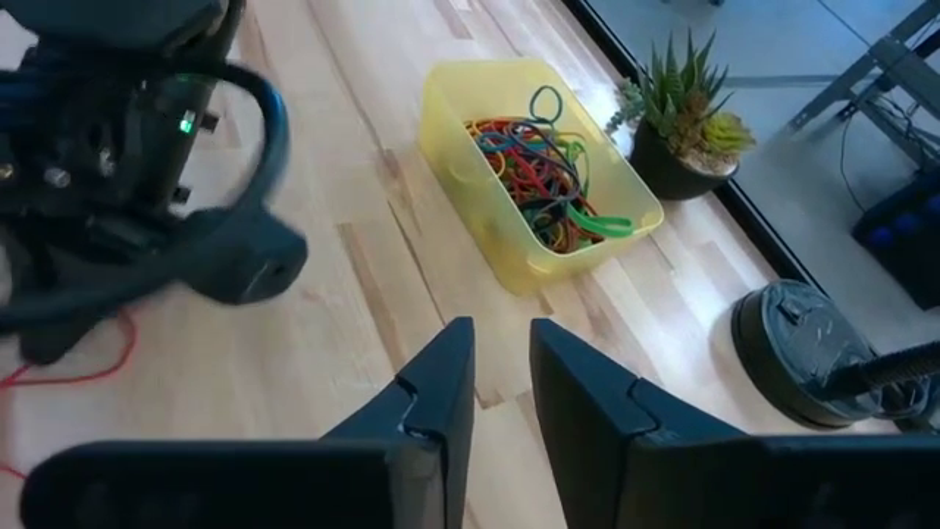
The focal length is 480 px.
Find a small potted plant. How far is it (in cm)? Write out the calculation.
Position in the image: (693, 138)
Edges: (652, 60), (702, 193)
Size in pixels = sqrt((702 - 652)**2 + (193 - 60)**2) = 142 px
Physical size ~ 13.0 cm
Depth = focal length * physical size / size in pixels = 480 * 13.0 / 142 = 43.9 cm
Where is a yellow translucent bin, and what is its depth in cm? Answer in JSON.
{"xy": [475, 88], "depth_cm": 40.4}
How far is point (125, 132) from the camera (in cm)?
18.9
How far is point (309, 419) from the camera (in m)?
0.263
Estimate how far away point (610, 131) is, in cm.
51.7
